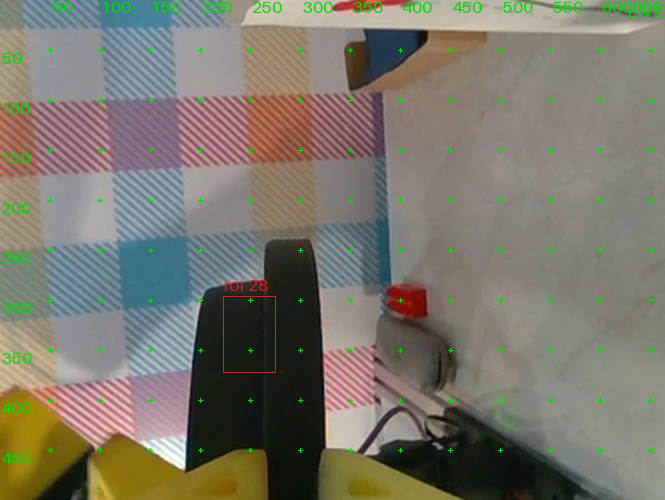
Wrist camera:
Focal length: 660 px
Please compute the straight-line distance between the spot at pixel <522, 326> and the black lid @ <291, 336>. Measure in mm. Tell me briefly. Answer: About 524 mm.
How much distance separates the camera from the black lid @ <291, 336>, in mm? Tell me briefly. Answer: It's about 100 mm away.
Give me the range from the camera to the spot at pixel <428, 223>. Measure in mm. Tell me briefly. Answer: I'd say 743 mm.
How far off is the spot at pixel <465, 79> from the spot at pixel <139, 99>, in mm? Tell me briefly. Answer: I'd say 400 mm.
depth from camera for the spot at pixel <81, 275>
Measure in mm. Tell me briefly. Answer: Approximately 796 mm.
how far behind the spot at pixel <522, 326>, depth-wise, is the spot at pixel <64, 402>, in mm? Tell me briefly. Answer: It's 213 mm deeper.
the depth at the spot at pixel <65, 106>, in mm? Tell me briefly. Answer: It's 771 mm away.
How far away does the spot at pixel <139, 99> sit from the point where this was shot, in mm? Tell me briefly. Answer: It's 799 mm away.
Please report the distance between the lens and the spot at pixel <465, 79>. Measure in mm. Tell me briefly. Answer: 642 mm or so.
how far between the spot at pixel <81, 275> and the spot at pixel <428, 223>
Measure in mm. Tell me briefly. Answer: Close to 427 mm.
